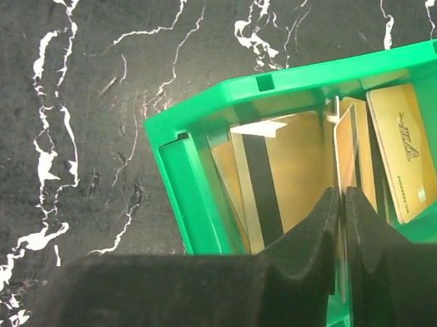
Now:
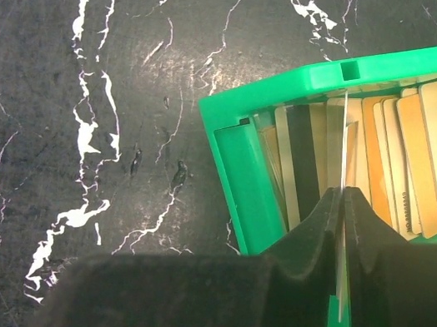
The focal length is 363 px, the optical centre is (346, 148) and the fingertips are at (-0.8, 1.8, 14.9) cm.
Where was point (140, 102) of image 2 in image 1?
[97, 131]
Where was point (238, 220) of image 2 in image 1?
[186, 233]
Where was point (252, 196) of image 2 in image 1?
[197, 209]
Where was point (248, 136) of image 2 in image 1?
[188, 150]
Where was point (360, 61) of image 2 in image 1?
[275, 74]
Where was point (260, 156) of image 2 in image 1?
[201, 168]
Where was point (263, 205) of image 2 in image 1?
[209, 218]
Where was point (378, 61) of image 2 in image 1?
[292, 73]
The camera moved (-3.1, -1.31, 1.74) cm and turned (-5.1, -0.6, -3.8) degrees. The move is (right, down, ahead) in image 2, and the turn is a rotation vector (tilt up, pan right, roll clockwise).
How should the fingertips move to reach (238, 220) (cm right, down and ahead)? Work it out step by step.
Same point in image 1: (186, 233)
Lens distortion: small
With the camera's turn undone = (186, 233) rotated by (5.1, 0.6, 3.8) degrees = (189, 189)
Shift in x = 189 - 238 = -49 px
Pixels from centre = 189 - 346 = -157 px
Depth = (focal length · move right - pixels from centre · move ahead) / shift = (363 · (-3.1) - (-157) · 1.74) / (-49) = (-1125.3 - (-273.18)) / (-49) = -852.12 / (-49) = 17.4 cm
Right of the camera = (x - centre x) · depth / focal length = (238 - 346) · 17.4 / 363 = -5.2 cm
Down from the camera = (y - centre y) · depth / focal length = (220 - 148) · 17.4 / 363 = 3.5 cm
Offset = (right, down, depth) - fingertips = (-5.2, 3.5, 17.4) - (-0.8, 1.8, 14.9) = (-4.4, 1.7, 2.5) cm
Between the fingers? no
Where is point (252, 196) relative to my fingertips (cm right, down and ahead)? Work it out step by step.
Same point in image 1: (197, 209)
Lens distortion: small
With the camera's turn undone = (197, 209) rotated by (5.1, 0.6, 3.8) degrees = (200, 166)
Shift in x = 200 - 252 = -52 px
Pixels from centre = 200 - 346 = -146 px
Depth = (focal length · move right - pixels from centre · move ahead) / shift = (363 · (-3.1) - (-146) · 1.74) / (-52) = (-1125.3 - (-254.04)) / (-52) = -871.26 / (-52) = 16.8 cm
Right of the camera = (x - centre x) · depth / focal length = (252 - 346) · 16.8 / 363 = -4.4 cm
Down from the camera = (y - centre y) · depth / focal length = (196 - 148) · 16.8 / 363 = 2.2 cm
Offset = (right, down, depth) - fingertips = (-4.4, 2.2, 16.8) - (-0.8, 1.8, 14.9) = (-3.6, 0.4, 1.9) cm
Between the fingers? maybe
